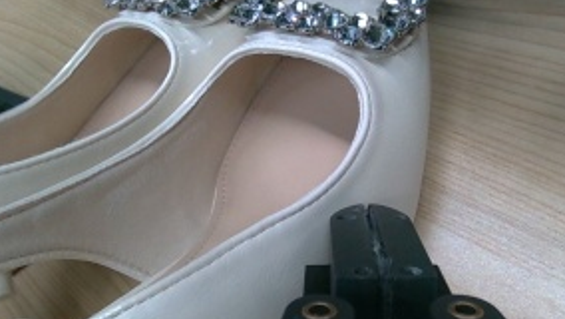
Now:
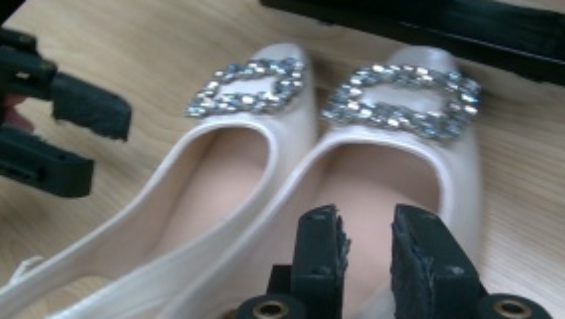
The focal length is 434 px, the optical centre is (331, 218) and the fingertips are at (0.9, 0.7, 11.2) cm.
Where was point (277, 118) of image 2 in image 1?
[192, 28]
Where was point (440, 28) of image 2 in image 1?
out of view
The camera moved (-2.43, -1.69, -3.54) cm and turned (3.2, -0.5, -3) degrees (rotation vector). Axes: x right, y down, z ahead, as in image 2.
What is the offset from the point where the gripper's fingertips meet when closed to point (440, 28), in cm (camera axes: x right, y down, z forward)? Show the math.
In image 1: out of view, so can't triangulate
Depth ≈ 21.7 cm
Right of the camera = (x - centre x) * depth / focal length = (440 - 331) * 21.7 / 434 = 5.4 cm
Down from the camera = (y - centre y) * depth / focal length = (28 - 218) * 21.7 / 434 = -9.5 cm
Offset = (right, down, depth) - fingertips = (5.4, -9.5, 21.7) - (0.9, 0.7, 11.2) = (4.5, -10.2, 10.5) cm
Between the fingers? no
